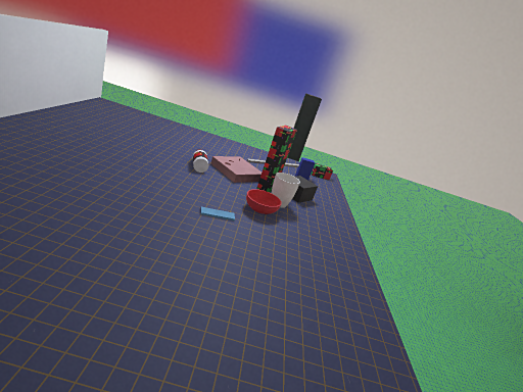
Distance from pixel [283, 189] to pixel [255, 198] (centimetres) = 8.5
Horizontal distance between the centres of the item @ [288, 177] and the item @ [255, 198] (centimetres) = 9.6
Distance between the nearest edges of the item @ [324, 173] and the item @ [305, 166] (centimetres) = 6.3
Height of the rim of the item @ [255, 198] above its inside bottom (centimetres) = 3.5
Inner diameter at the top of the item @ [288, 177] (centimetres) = 7.3
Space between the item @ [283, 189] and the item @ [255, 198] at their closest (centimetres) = 1.0
